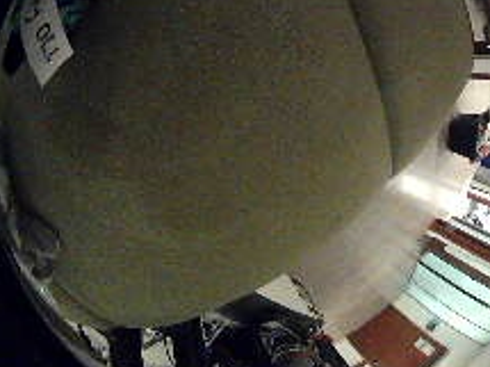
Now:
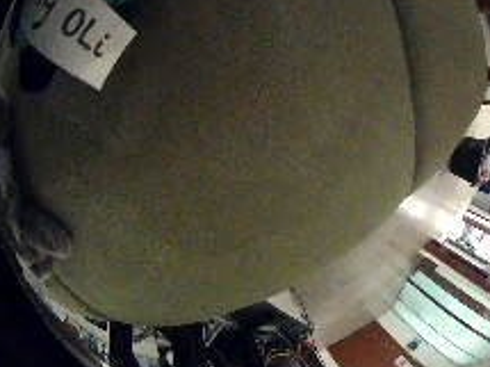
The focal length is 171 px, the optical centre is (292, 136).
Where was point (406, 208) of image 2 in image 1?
[408, 189]
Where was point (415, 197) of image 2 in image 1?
[417, 178]
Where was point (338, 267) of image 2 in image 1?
[346, 255]
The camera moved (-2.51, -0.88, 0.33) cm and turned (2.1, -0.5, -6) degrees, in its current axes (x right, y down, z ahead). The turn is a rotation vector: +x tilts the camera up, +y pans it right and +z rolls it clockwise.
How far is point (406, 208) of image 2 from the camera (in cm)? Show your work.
In image 1: (408, 189)
Lens distortion: too large to triangulate
Depth by eye ≈ 113.6 cm
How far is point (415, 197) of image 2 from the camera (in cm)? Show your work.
In image 1: (417, 178)
Lens distortion: too large to triangulate
Depth by eye ≈ 115.7 cm
